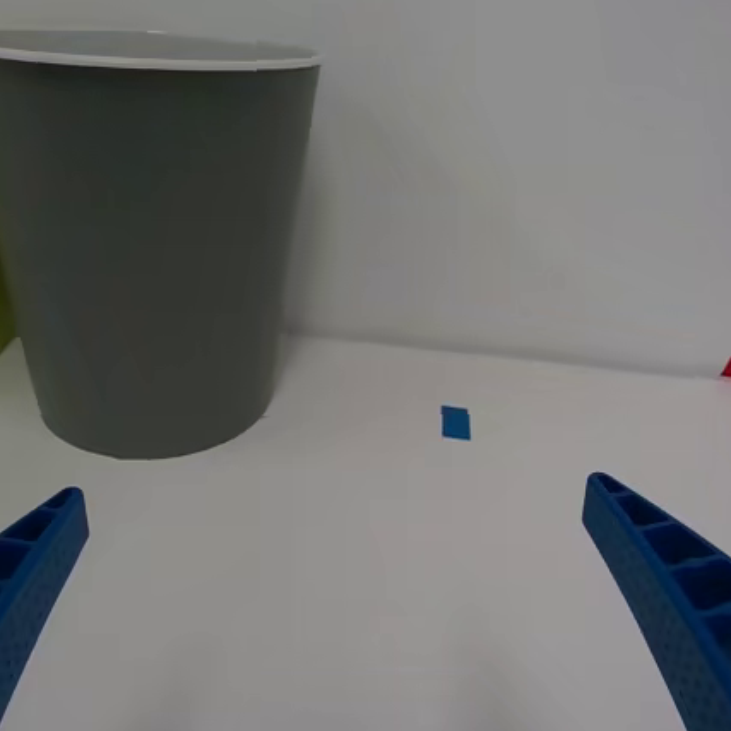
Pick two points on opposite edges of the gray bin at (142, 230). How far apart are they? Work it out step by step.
True span ≈ 28.1 cm
Edge pixels: (114, 453), (128, 32)
Span in the image = sqrt((128 - 114)^2 + (453 - 32)^2) = 421 px
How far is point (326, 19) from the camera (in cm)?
45.7
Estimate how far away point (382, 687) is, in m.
0.280
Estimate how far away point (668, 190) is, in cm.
48.6
